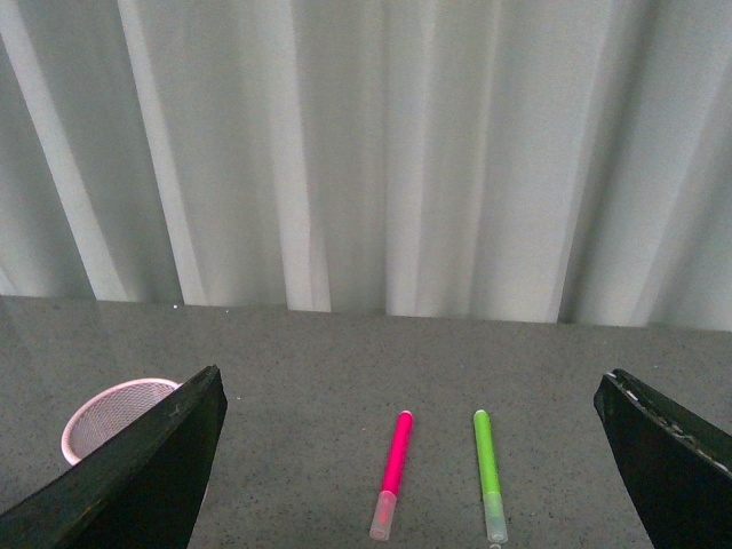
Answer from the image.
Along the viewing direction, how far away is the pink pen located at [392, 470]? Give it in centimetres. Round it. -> Approximately 40 centimetres.
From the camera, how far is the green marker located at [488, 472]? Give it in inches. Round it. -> Approximately 16 inches.
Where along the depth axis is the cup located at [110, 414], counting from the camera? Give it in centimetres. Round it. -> Approximately 36 centimetres.
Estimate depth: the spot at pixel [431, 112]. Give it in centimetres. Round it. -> Approximately 50 centimetres.
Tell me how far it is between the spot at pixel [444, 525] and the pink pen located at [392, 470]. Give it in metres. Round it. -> Approximately 0.06 metres.
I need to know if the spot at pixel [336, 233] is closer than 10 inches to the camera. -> No.
